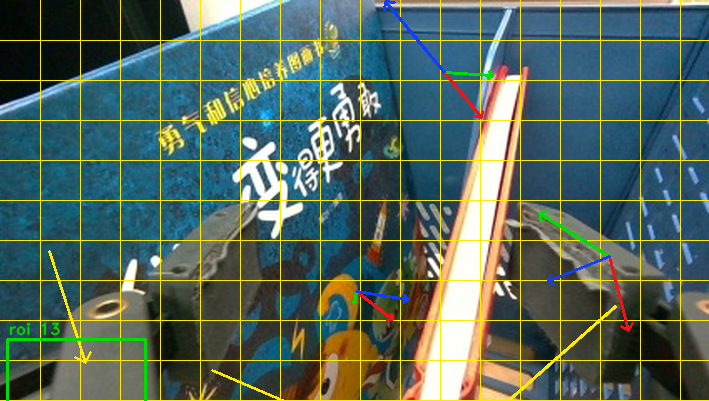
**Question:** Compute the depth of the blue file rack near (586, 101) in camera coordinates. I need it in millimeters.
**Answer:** 189 millimetres

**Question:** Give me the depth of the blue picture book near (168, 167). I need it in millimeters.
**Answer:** 103 millimetres

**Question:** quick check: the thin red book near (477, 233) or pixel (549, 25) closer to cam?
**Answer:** the thin red book near (477, 233)

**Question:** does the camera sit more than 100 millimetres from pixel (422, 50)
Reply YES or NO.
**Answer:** YES

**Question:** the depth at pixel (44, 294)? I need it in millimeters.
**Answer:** 80 millimetres

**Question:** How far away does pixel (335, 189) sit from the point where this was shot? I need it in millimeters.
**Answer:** 179 millimetres

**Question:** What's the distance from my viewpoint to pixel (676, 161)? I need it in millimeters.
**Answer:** 159 millimetres

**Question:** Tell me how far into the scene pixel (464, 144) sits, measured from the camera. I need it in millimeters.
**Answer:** 233 millimetres

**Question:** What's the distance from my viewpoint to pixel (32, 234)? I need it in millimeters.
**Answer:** 78 millimetres

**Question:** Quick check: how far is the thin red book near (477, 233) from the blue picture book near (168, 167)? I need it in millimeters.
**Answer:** 87 millimetres

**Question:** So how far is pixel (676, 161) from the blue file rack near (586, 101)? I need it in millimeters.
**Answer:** 50 millimetres

